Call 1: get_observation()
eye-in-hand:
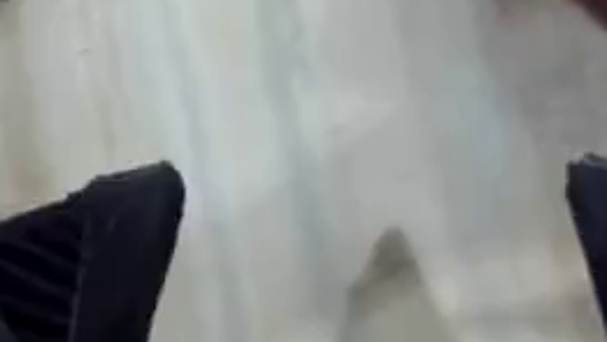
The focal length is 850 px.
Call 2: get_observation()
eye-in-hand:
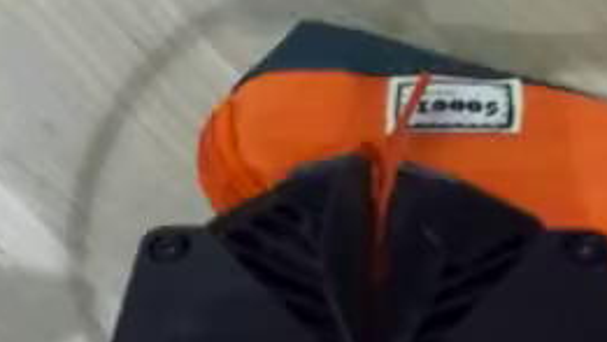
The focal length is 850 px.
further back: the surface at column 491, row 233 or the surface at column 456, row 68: The surface at column 456, row 68
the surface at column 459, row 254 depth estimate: 16.5 cm
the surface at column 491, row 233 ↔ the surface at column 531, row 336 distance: 3.3 cm
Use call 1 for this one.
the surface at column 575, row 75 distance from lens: 35.9 cm
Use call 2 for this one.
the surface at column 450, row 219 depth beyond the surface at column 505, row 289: 2.4 cm
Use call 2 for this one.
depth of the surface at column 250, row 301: 15.1 cm
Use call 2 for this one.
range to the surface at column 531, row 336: 13.8 cm
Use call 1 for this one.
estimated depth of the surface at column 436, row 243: 37.7 cm
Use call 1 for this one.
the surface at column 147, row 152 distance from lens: 43.0 cm
